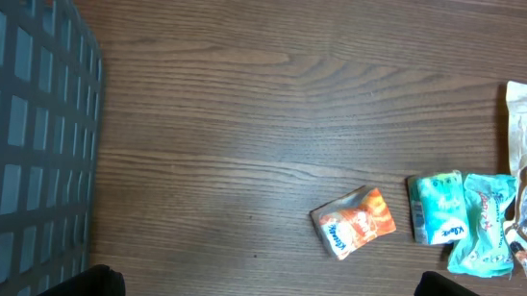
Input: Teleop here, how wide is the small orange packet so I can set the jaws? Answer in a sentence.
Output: The small orange packet measures 53 mm across.
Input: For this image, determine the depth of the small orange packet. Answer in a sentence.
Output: From where the picture was taken, the small orange packet is about 316 mm away.
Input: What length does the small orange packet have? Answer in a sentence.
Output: At its longest, the small orange packet measures roughly 77 mm.
